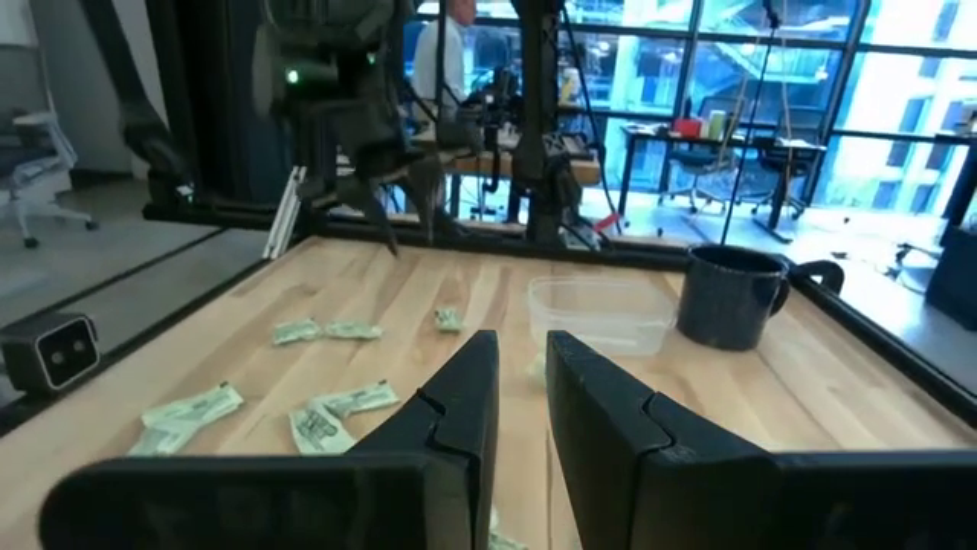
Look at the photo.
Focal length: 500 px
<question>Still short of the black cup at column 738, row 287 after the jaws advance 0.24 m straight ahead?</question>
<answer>Yes.</answer>
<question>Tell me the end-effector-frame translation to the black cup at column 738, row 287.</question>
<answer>In the end effector's own frame, reaching the black cup at column 738, row 287 takes a move of 23.8 cm right, 13.1 cm down and 35.7 cm forward.</answer>
